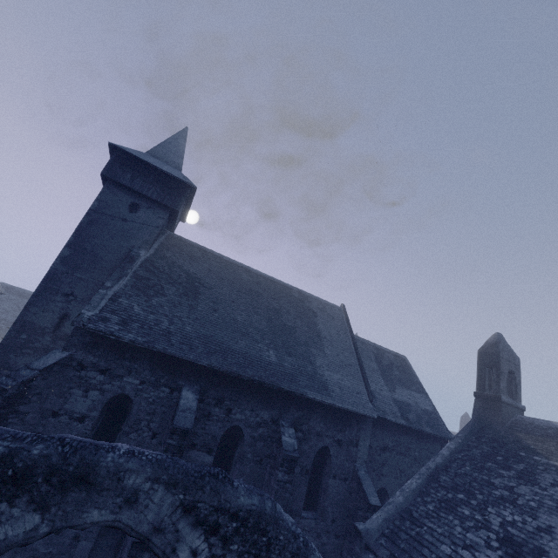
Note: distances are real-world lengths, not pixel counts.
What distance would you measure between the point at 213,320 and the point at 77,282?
236 inches

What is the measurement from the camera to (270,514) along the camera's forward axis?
262 inches

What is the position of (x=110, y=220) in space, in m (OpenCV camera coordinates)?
(-7.94, -2.77, 13.13)

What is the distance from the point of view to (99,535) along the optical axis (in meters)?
8.68

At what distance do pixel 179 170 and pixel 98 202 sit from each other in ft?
15.7

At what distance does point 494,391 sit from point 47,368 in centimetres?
1883

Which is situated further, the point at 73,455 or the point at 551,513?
the point at 551,513

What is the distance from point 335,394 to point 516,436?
790 centimetres

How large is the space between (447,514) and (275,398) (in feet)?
24.4

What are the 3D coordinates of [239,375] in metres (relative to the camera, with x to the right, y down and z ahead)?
(-1.56, 3.79, 10.98)

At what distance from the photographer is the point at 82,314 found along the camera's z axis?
373 inches

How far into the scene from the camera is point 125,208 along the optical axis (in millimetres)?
13547

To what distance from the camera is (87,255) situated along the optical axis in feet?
40.7

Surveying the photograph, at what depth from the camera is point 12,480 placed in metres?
5.28

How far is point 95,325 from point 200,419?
5098 millimetres

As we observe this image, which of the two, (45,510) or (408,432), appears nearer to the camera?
(45,510)

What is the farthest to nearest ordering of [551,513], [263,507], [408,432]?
[408,432] → [551,513] → [263,507]

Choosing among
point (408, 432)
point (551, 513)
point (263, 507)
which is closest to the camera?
point (263, 507)

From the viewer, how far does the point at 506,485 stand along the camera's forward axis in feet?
33.9

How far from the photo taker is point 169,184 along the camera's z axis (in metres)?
14.6

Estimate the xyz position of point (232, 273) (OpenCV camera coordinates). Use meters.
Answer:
(-2.68, -0.33, 16.05)

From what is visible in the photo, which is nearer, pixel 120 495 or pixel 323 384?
pixel 120 495

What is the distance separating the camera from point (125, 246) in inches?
517
